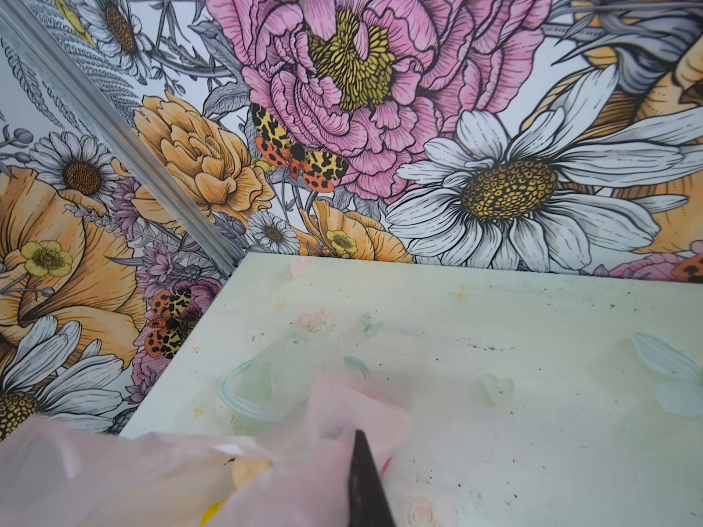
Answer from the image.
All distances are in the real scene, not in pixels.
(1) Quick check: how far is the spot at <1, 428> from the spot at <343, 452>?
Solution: 26.6 inches
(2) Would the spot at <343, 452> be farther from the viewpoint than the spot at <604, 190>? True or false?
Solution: False
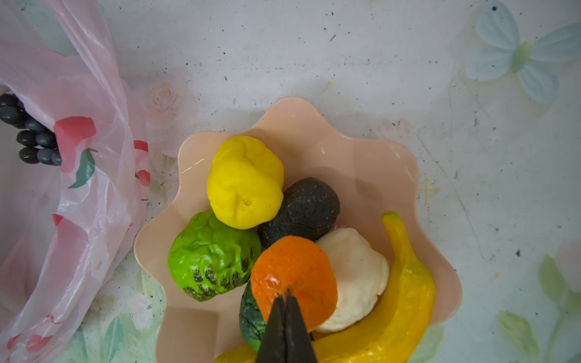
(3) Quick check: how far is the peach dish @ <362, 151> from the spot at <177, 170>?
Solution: 8.4 inches
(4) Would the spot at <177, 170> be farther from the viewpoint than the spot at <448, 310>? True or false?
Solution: True
